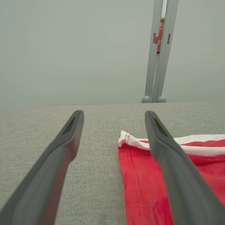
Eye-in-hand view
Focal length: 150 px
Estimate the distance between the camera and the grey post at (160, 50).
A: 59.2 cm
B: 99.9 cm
A
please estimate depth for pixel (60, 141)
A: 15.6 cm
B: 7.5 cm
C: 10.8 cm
B
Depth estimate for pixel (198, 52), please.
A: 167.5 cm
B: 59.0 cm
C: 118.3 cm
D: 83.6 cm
B
